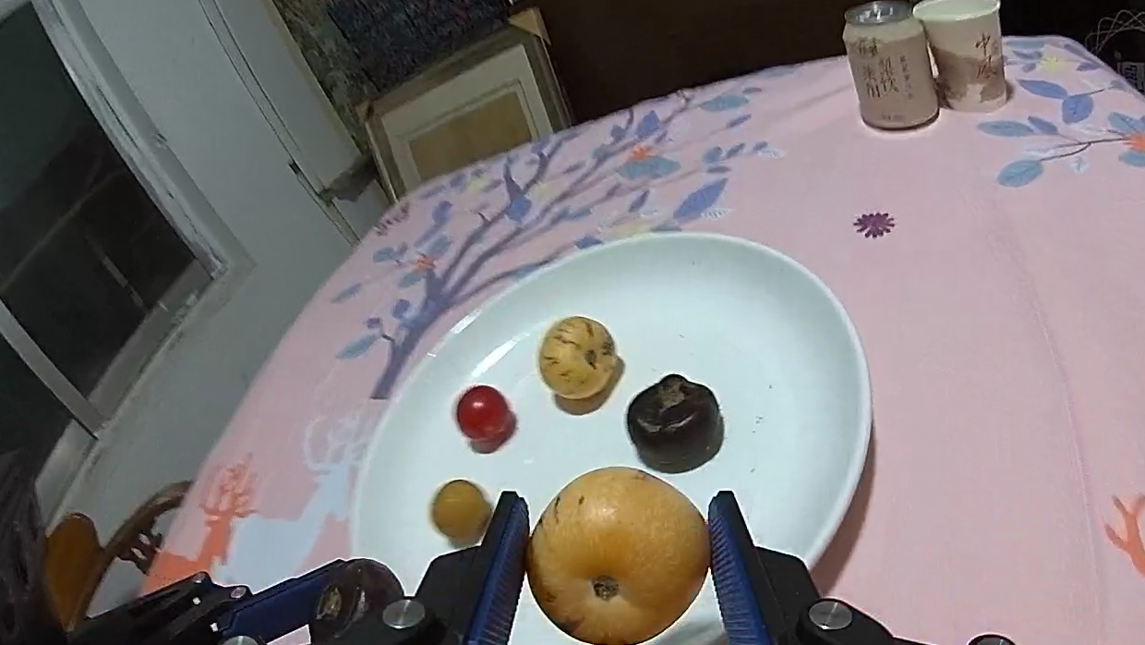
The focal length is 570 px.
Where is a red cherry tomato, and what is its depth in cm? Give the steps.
Position in the image: (485, 416)
Endpoints: (469, 388), (496, 443)
Span in the image = √((496 - 469)² + (443 - 388)²) = 61 px
True span ≈ 3.2 cm
Distance from the camera = focal length × true span / span in the image = 570 × 3.2 / 61 = 29.9 cm
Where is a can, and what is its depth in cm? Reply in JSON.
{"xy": [885, 40], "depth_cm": 32.3}
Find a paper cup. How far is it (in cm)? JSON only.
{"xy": [962, 23], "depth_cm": 29.6}
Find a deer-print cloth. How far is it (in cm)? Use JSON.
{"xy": [1075, 307], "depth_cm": 20.8}
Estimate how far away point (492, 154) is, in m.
1.39
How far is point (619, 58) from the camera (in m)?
1.19
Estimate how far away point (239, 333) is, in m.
1.22
